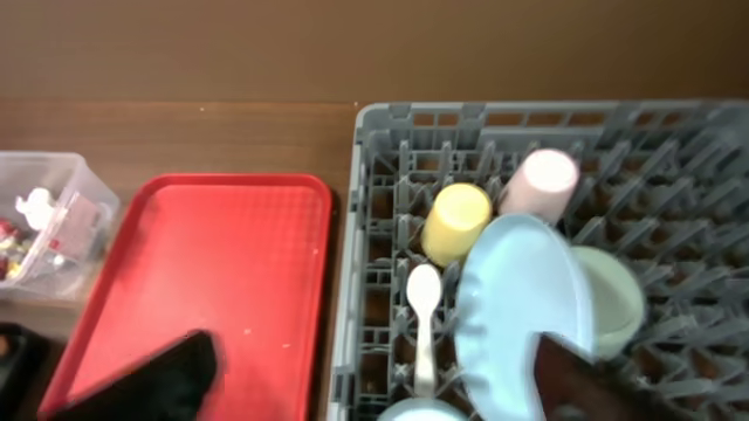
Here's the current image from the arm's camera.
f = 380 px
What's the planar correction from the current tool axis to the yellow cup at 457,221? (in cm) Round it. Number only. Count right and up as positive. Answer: [8, -10]
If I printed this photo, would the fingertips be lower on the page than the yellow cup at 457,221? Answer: yes
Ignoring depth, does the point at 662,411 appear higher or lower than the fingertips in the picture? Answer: lower
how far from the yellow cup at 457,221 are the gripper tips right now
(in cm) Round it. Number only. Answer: 30
